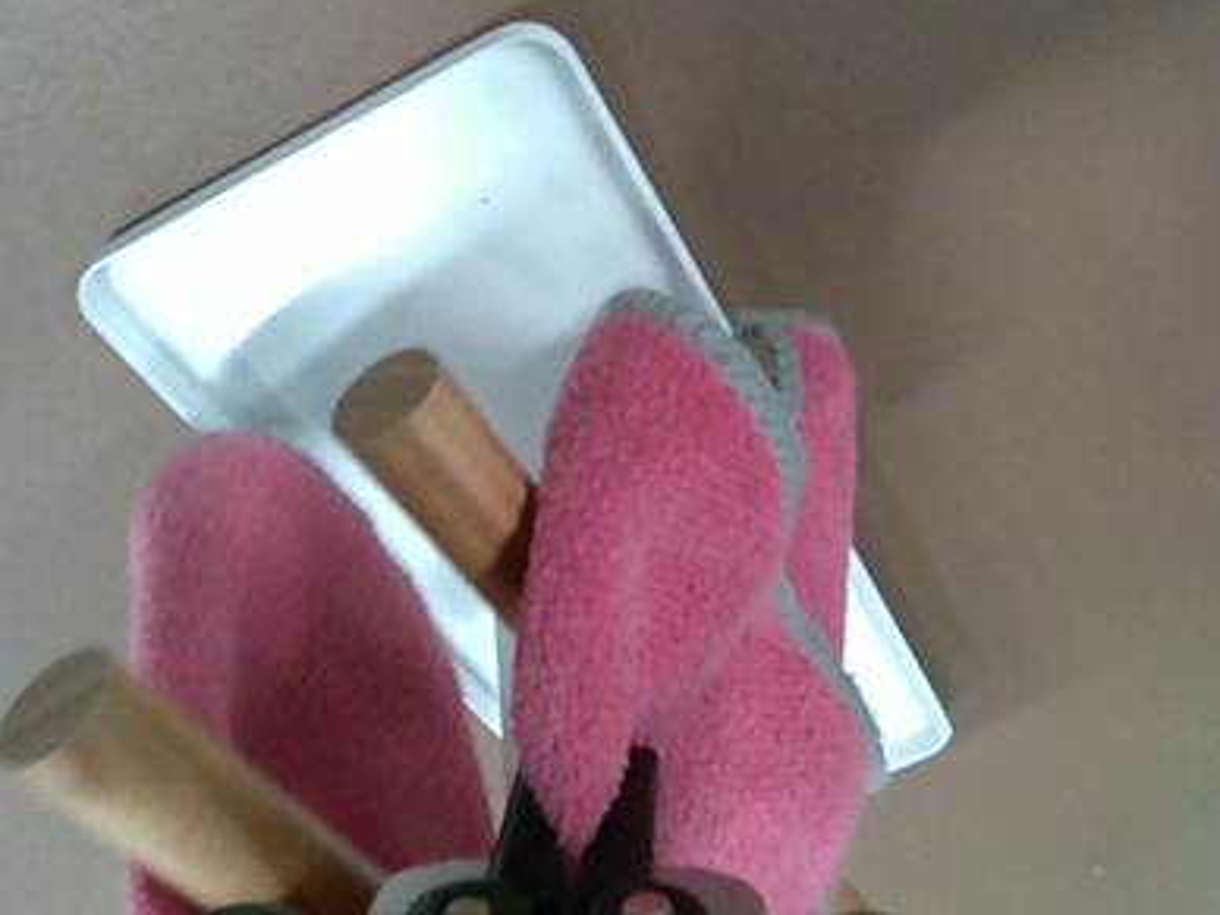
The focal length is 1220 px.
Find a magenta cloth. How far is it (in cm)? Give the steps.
Location: (281, 624)
Endpoints: (139, 498), (480, 771)
Size in the image = sqrt((480 - 139)^2 + (771 - 498)^2) = 437 px
Actual size: about 6.3 cm
Depth = focal length * actual size / size in the image = 1220 * 6.3 / 437 = 17.6 cm
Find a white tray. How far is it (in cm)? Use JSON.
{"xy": [460, 215], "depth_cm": 23.7}
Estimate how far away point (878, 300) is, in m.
0.265
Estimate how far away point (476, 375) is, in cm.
25.9
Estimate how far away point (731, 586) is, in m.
0.174
